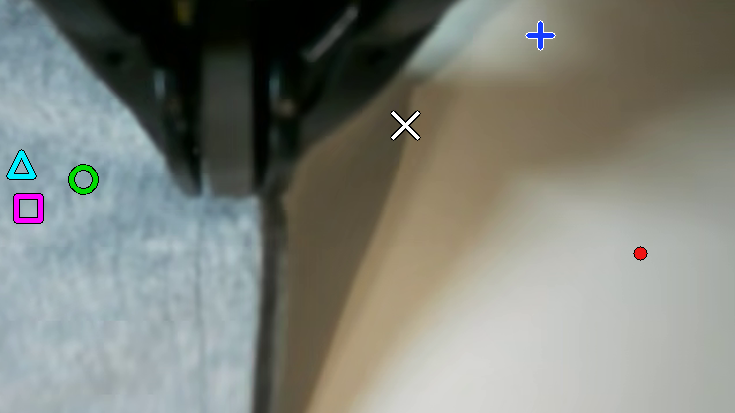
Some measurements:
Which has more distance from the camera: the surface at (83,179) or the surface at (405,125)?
surface at (405,125)

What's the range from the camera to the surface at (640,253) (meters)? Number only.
0.204

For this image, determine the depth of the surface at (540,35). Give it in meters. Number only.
0.195

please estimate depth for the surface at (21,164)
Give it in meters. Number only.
0.169

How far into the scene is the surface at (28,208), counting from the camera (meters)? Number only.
0.169

